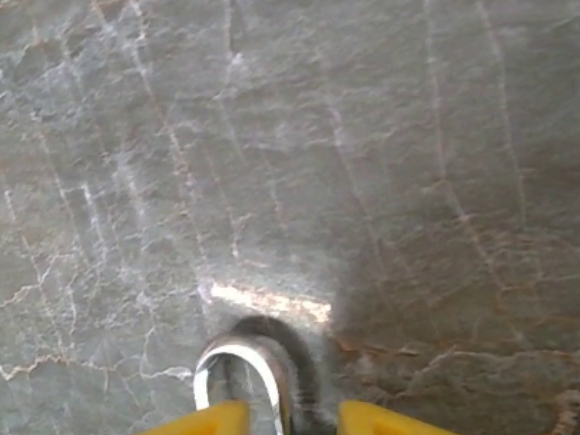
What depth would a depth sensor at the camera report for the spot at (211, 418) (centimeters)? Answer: Around 8.3 centimetres.
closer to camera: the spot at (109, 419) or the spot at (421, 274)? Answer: The spot at (421, 274).
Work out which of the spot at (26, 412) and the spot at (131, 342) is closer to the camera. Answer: The spot at (131, 342).
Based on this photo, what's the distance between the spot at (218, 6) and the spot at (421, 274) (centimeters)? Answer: Around 5.9 centimetres.
